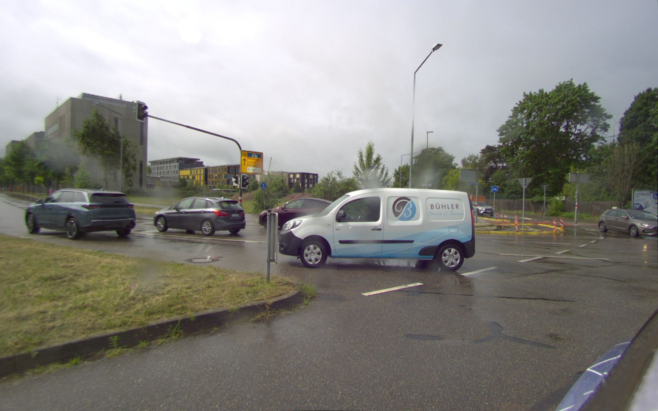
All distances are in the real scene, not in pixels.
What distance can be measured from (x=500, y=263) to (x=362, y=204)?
3.88 m

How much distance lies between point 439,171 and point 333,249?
74593 millimetres

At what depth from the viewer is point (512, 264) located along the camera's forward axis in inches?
328

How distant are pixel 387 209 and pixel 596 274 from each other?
472cm

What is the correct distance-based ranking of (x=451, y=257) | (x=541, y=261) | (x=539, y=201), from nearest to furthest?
(x=451, y=257)
(x=541, y=261)
(x=539, y=201)

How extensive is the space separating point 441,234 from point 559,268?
2.97 meters

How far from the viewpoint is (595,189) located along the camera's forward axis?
41.3 meters

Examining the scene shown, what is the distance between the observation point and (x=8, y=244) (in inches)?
330

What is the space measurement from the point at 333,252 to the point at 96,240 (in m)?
8.50

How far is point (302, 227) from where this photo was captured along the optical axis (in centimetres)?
756

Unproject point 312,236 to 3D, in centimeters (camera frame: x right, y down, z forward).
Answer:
(-27, 76, 780)

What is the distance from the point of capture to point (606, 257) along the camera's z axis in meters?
9.88

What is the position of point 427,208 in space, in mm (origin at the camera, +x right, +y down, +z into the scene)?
(2318, 137, 7663)

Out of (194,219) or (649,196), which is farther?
(649,196)

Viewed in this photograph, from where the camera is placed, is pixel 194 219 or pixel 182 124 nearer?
pixel 194 219

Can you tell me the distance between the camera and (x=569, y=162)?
5262 cm

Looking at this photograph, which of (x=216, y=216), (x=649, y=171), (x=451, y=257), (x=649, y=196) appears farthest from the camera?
(x=649, y=171)

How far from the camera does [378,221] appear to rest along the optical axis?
756 centimetres

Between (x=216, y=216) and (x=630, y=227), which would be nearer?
(x=216, y=216)

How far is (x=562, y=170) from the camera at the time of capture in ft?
178

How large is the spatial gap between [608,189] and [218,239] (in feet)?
153

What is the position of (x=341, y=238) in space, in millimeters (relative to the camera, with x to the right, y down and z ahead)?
(378, 784, 7516)

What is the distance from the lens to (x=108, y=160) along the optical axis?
36.7 m
